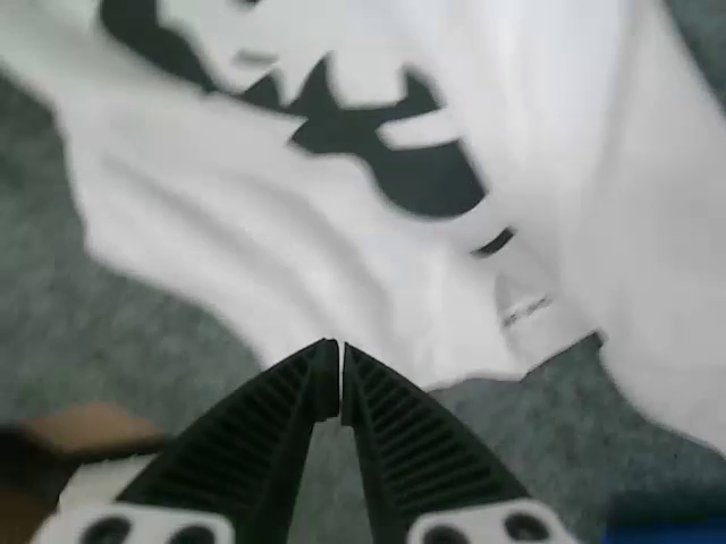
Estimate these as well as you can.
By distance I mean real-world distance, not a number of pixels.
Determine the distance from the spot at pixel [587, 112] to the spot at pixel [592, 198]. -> ~1.1 inches
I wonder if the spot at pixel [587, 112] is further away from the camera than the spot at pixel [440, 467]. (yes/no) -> yes
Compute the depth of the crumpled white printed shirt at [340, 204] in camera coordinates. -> ~6.9 inches
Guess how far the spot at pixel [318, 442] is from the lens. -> ~9.2 inches
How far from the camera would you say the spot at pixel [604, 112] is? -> ~6.1 inches
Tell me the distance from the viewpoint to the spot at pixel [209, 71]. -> ~6.2 inches
